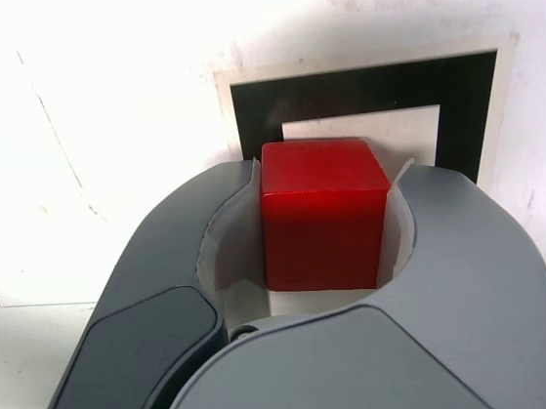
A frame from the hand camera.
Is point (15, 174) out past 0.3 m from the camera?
nope
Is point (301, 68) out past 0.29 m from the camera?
nope
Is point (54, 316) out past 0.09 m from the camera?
yep
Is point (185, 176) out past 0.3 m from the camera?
nope
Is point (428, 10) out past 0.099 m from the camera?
yep
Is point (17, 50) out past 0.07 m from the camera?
yep
